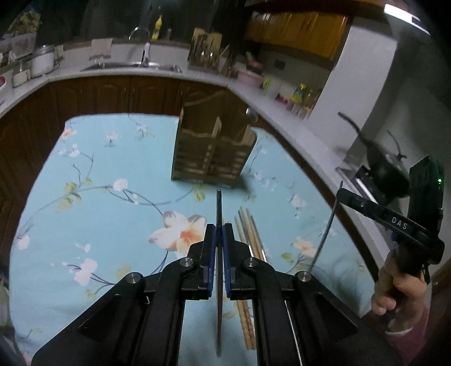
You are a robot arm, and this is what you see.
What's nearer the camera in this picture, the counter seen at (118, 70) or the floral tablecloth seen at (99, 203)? floral tablecloth
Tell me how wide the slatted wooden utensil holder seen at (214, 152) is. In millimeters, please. 148
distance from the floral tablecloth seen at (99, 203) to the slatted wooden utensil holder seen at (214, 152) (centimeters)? 23.8
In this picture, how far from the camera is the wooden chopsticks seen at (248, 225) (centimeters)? 33.2
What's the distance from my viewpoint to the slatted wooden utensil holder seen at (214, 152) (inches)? 12.8
